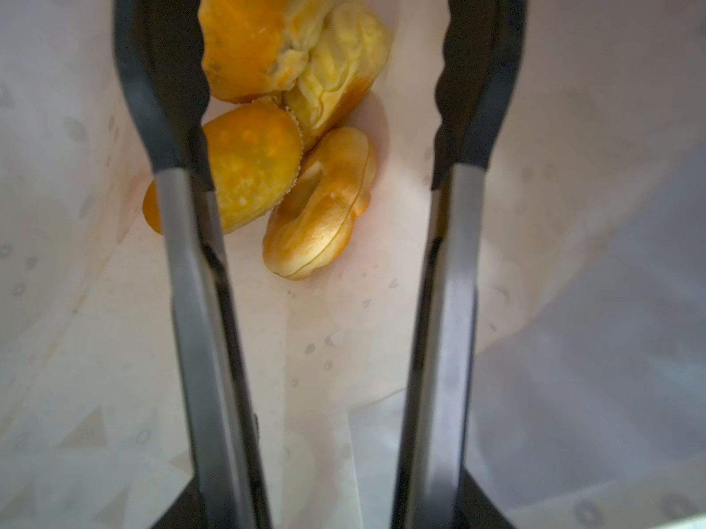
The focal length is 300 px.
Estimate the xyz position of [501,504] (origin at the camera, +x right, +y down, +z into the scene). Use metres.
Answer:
(0.076, 0.117, 0.165)

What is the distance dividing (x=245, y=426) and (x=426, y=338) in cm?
4.2

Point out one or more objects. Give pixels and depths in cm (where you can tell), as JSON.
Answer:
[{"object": "bun", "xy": [248, 169], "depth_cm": 14.9}, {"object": "ring doughnut", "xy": [322, 206]}]

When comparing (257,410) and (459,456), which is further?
(257,410)

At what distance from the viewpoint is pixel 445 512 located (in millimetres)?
62

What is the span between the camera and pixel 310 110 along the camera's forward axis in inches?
6.95

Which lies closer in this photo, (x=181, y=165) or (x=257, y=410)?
(x=181, y=165)

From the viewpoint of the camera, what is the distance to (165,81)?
0.060 meters

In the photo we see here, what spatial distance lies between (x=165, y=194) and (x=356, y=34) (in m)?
0.156

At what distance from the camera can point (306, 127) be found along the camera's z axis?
0.591ft

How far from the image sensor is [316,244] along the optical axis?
0.175m

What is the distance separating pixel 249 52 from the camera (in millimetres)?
140

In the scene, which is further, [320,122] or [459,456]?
[320,122]

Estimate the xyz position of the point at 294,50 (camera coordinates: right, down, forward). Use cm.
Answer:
(-3.1, -10.4, 14.9)

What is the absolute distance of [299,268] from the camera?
0.183 metres

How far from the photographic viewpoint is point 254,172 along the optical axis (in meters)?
0.151

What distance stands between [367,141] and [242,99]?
0.077 meters
